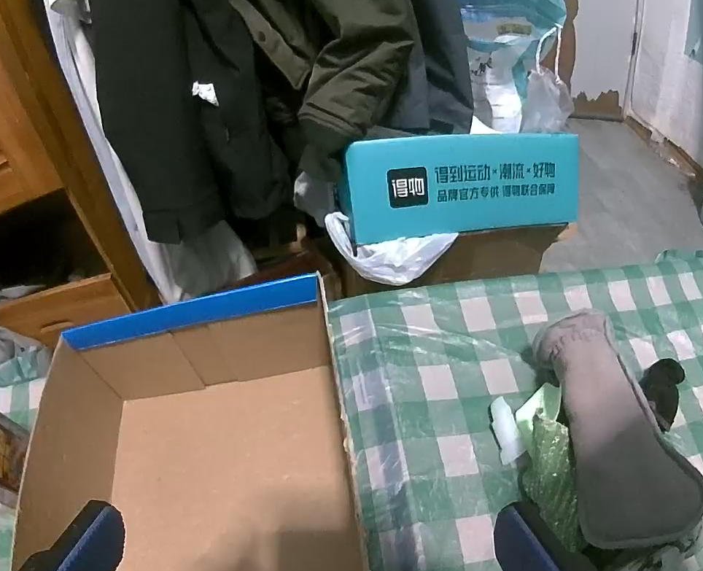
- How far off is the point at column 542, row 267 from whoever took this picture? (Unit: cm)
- 100.7 cm
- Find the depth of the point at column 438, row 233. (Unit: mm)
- 592 mm
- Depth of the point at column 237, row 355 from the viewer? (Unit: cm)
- 36.3 cm
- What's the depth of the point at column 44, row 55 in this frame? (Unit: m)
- 0.532 m
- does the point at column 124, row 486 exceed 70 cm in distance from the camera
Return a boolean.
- false
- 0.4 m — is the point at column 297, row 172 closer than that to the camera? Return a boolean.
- false
